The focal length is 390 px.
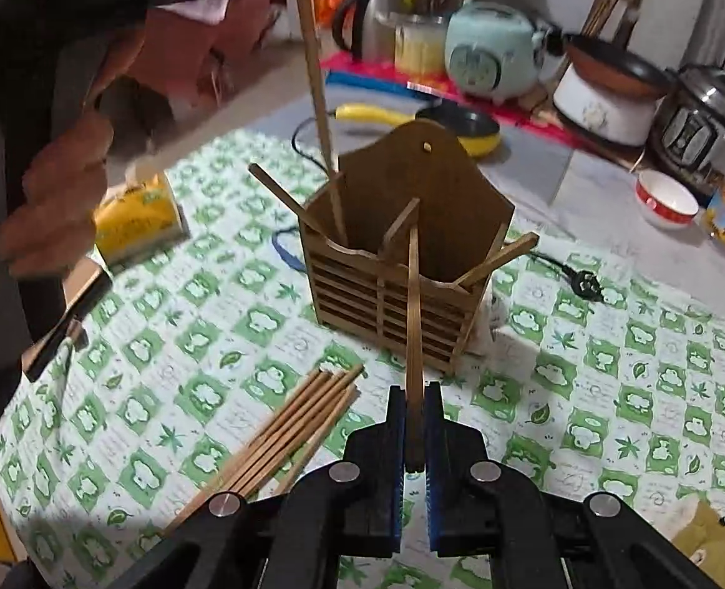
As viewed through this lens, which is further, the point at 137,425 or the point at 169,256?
the point at 169,256

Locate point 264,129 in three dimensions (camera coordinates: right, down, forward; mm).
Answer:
(-193, -308, 663)

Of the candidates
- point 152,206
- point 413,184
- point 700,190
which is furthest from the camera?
point 700,190

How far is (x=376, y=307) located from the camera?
1.014 feet

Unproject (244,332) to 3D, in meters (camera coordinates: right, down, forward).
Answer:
(-0.117, 0.037, 0.366)

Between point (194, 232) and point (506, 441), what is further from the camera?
point (194, 232)

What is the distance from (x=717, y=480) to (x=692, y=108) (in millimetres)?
653

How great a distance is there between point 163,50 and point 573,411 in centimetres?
176.9

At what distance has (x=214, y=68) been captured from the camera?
5.304 feet

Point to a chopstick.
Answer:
[412, 304]

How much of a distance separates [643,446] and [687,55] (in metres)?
2.118

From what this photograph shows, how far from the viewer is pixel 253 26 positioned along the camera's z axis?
160.4 cm

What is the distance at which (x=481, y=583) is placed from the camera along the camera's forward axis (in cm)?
21.4

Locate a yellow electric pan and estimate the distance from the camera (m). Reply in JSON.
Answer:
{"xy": [474, 125], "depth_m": 0.587}

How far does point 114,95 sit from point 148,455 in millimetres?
2207

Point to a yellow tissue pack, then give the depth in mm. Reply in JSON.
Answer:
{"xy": [140, 217], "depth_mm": 410}

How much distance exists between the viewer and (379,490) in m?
0.078

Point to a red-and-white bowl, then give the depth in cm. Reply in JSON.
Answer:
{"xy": [664, 199], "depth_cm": 45.8}

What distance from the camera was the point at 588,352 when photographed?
1.108 feet

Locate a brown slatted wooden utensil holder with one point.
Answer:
(403, 273)

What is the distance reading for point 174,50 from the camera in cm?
124.4

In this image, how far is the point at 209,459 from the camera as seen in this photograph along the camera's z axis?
28.5cm
